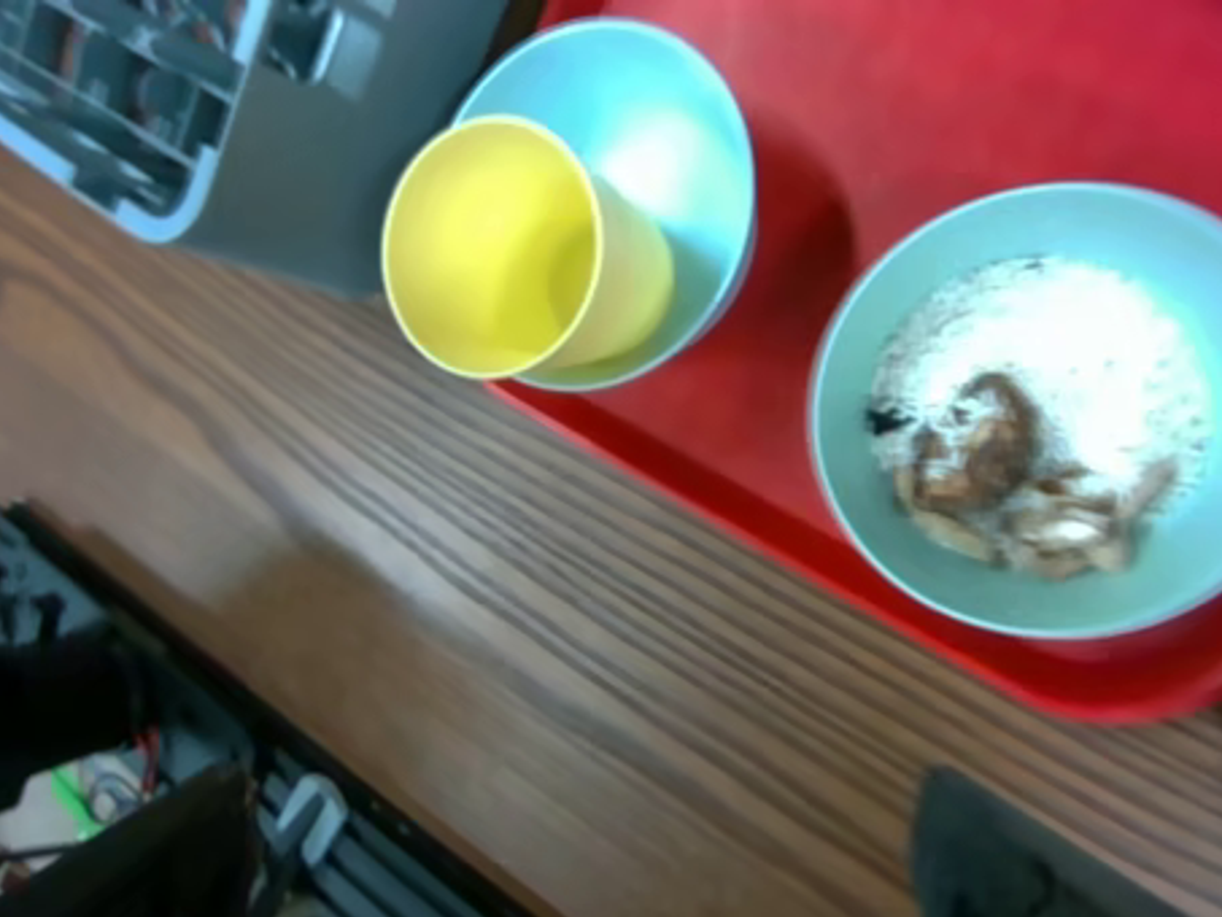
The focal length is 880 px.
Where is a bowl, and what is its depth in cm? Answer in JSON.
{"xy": [1120, 227], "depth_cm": 23.3}
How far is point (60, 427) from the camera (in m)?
0.493
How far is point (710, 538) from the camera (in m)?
0.323
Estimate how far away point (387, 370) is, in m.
0.386
